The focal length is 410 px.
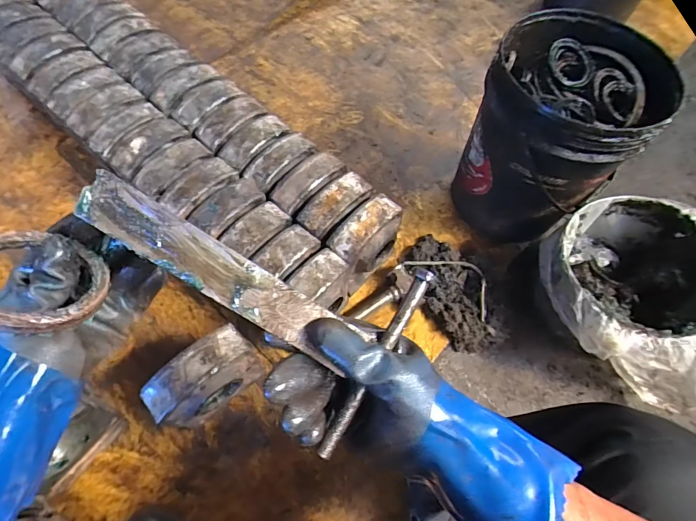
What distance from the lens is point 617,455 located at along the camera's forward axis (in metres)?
0.348

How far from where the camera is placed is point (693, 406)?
1025 millimetres

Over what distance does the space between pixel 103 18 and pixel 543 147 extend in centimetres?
106.2

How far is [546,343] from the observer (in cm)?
96.3

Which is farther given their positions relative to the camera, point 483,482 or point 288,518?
point 288,518

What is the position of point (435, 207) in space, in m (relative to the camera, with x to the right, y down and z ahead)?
(0.226, -0.139, 1.070)

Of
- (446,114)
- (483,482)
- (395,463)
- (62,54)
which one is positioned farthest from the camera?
(446,114)

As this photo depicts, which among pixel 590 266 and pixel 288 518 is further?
pixel 590 266

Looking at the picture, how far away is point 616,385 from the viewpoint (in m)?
0.983

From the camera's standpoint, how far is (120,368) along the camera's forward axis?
2.804 feet

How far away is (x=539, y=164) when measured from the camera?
31.12 inches

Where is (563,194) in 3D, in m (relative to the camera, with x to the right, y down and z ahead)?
(0.443, -0.136, 0.847)

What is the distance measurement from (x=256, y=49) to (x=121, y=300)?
1156mm

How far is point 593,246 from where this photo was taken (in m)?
1.060

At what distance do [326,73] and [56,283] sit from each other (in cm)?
113.4

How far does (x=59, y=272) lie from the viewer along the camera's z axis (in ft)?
0.998

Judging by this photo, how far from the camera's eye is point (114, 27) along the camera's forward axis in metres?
0.994

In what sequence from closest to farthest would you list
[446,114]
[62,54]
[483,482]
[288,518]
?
[483,482] → [288,518] → [62,54] → [446,114]

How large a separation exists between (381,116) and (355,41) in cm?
33.2

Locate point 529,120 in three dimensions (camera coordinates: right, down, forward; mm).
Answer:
(315, -243, 718)

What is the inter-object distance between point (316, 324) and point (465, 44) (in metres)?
1.394

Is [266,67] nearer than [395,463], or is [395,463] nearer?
[395,463]

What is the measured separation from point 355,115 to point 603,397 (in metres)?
0.977
